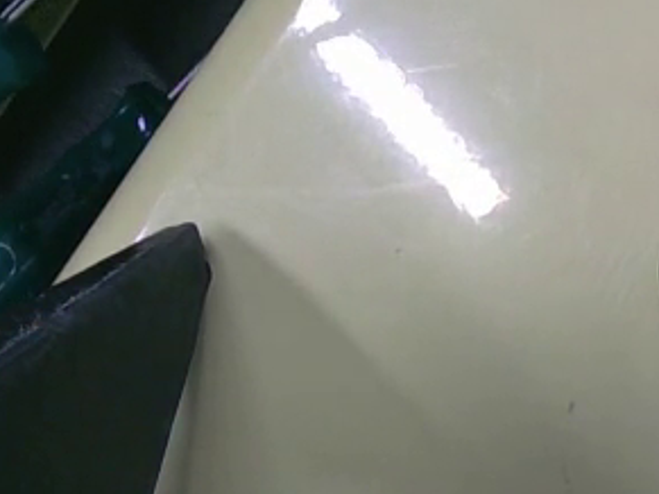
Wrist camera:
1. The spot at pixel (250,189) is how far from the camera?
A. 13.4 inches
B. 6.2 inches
B
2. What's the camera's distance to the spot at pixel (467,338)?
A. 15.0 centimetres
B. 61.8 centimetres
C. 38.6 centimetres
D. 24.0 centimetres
A
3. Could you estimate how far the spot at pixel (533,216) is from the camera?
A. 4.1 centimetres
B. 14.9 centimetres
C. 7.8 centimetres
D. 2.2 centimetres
B
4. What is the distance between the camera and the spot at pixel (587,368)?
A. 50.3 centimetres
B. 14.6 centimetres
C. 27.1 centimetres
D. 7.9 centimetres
B
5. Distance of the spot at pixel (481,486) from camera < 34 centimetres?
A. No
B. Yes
B
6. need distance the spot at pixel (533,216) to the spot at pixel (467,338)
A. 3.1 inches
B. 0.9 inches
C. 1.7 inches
B
